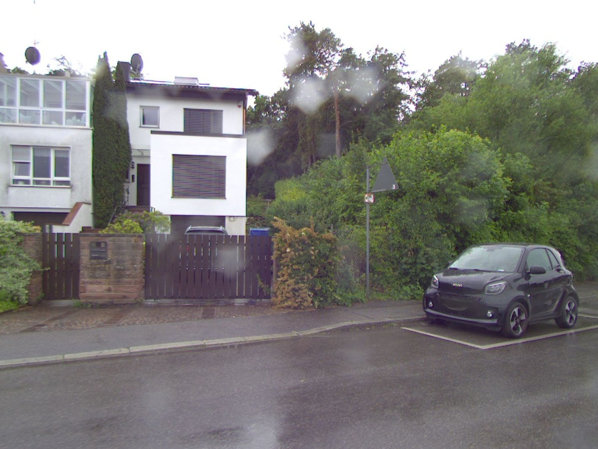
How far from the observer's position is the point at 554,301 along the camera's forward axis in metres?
7.89

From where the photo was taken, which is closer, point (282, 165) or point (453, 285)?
point (453, 285)

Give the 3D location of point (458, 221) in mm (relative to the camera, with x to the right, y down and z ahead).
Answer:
(4431, -62, 11917)

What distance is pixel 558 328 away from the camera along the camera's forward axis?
7.70m

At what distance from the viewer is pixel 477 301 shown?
7352mm

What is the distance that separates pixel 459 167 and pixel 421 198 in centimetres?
219

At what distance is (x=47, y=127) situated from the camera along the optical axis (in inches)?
646

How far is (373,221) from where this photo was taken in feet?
41.5

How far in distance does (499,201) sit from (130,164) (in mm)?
15980

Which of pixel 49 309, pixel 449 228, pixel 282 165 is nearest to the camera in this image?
pixel 49 309

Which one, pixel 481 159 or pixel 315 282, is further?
pixel 481 159

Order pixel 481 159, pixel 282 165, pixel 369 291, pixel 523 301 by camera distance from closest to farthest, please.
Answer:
pixel 523 301 < pixel 369 291 < pixel 481 159 < pixel 282 165

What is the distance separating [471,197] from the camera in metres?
12.2

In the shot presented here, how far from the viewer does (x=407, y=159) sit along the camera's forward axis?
41.5 ft

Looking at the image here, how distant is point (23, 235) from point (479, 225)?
11.4 meters

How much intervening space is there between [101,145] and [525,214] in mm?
15854

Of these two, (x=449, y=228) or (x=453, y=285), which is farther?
(x=449, y=228)

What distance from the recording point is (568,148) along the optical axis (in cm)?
1870

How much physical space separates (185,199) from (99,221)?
370 cm

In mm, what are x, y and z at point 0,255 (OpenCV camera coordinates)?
(-5953, 594, 7942)

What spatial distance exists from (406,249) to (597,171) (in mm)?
13116

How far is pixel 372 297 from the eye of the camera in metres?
9.85

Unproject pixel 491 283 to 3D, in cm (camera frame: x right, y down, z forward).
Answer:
(323, 96, 721)
